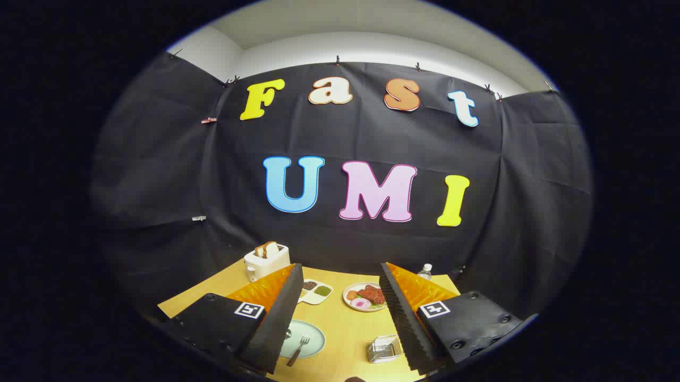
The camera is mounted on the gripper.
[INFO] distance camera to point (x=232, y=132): 32.7 inches.
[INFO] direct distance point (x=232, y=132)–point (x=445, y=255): 57.8 inches.
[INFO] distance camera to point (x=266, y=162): 32.3 inches.
